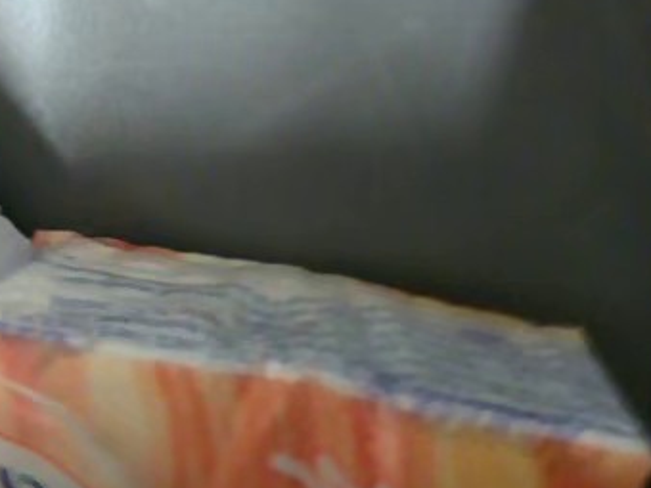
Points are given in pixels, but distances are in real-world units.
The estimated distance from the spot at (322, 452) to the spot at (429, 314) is 2.6 cm.
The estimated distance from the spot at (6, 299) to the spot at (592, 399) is 6.3 cm.
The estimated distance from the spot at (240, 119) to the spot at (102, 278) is 2.5 cm.
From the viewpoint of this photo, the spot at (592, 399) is 6.9 cm away.
